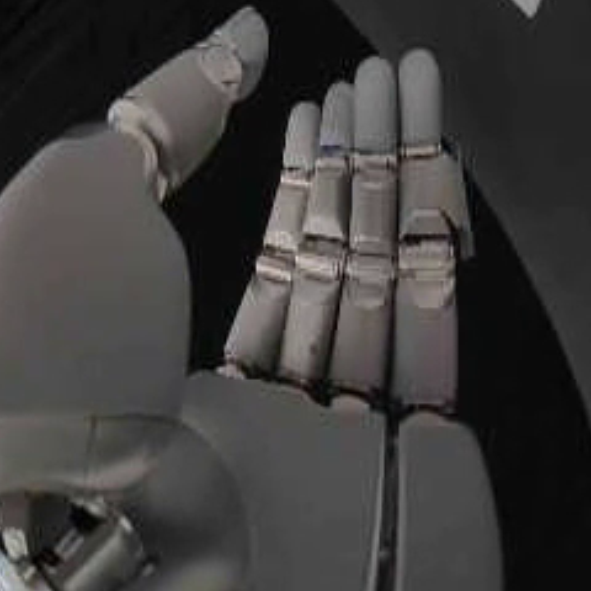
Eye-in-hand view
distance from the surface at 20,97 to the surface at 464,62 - 149 centimeters
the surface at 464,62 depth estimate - 23 centimeters
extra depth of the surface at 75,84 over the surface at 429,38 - 65 centimeters
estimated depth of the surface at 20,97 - 92 centimeters
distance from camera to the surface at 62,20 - 94 centimeters
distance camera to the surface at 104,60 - 91 centimeters
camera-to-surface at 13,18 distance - 92 centimeters
